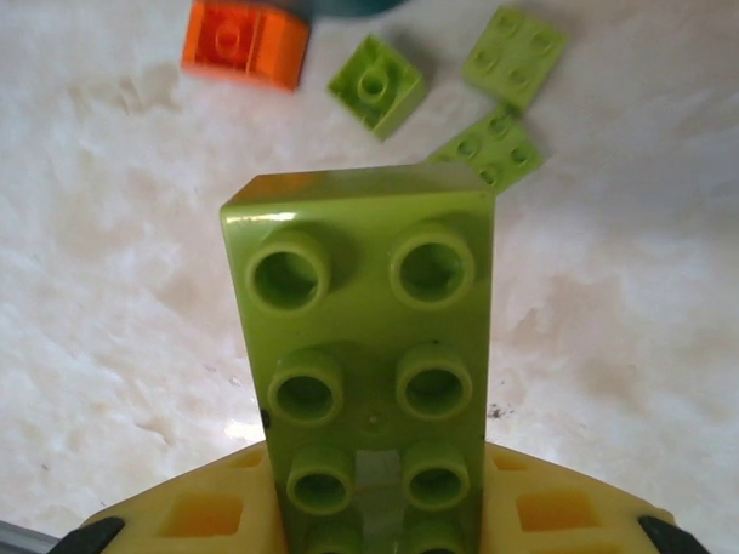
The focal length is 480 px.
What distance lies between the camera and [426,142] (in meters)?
0.226

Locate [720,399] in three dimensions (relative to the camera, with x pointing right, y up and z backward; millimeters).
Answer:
(148, -52, -198)

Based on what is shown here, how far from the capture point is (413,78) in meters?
0.206

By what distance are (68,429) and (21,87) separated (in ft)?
0.690

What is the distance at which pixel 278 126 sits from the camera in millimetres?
246

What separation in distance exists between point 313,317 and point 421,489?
0.033 m

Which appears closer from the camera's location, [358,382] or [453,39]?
[358,382]

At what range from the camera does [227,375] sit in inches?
10.21

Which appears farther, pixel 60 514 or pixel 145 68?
pixel 60 514

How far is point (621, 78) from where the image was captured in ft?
0.668

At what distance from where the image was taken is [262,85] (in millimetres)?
238

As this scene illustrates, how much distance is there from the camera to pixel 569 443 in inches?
8.43

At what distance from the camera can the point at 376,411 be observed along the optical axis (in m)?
0.069

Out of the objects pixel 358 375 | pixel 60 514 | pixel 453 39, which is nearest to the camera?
pixel 358 375

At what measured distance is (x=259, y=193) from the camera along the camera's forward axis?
0.064 meters

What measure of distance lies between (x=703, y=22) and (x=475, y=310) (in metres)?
0.210

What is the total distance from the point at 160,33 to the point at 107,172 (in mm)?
83

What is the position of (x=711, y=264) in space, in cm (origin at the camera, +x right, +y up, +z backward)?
(14.3, 0.5, -19.7)

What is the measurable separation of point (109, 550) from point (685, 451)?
0.225 m

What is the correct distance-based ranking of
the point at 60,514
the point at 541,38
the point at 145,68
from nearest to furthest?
the point at 541,38 → the point at 145,68 → the point at 60,514

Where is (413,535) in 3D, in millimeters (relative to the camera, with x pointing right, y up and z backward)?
(7, -42, -76)

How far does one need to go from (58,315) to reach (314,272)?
0.292 meters

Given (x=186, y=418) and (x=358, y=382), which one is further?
(x=186, y=418)
